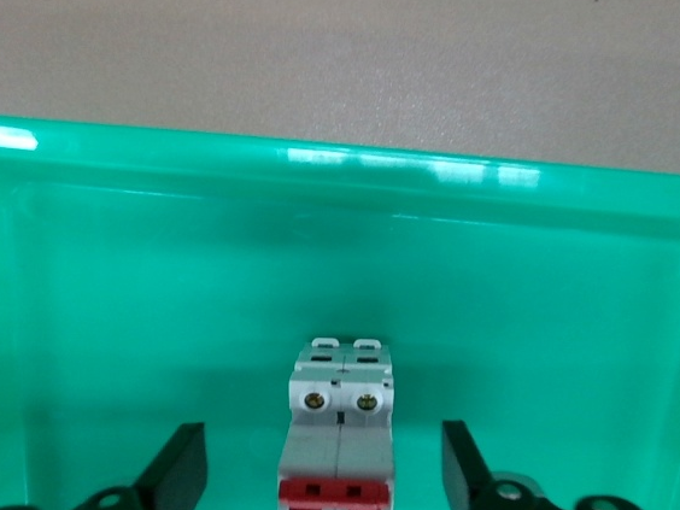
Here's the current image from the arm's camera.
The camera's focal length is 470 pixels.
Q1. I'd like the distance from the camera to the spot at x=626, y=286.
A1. Depth: 18.4 cm.

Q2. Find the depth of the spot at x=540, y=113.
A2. Roughly 17.6 cm from the viewpoint.

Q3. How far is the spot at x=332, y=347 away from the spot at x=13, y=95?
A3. Roughly 16.0 cm in a straight line.

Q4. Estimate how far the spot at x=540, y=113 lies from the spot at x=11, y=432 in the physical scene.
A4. My estimate is 26.4 cm.

